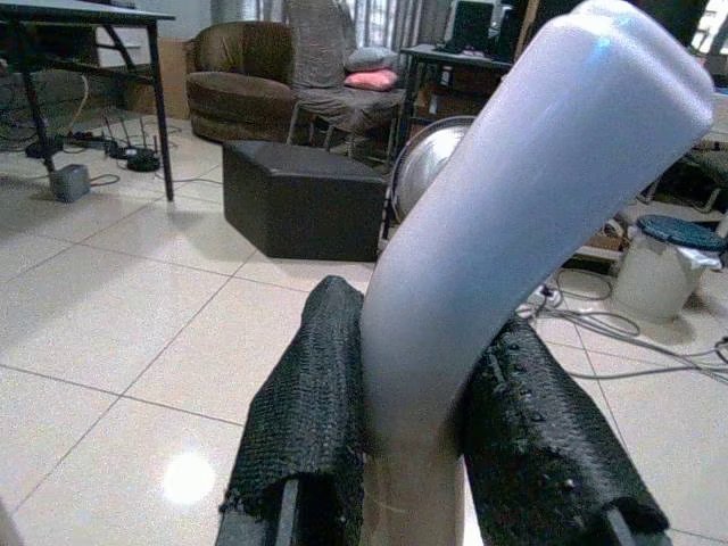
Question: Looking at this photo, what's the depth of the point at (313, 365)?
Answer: ~64 millimetres

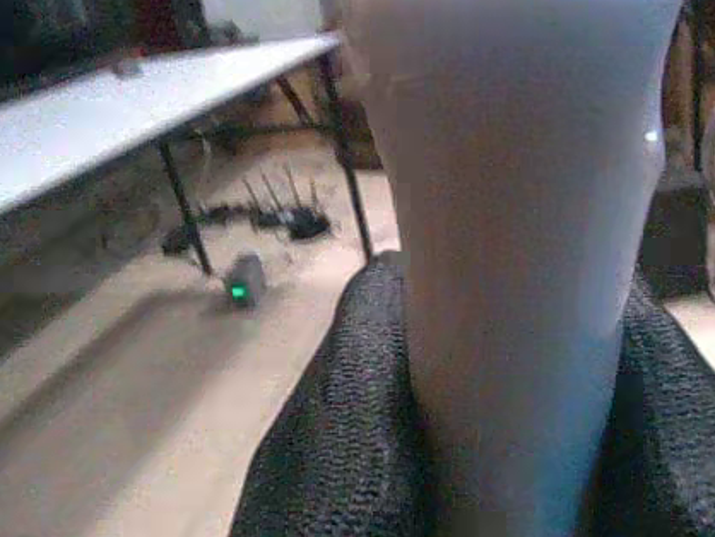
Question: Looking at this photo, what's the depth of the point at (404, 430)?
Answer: ~63 millimetres

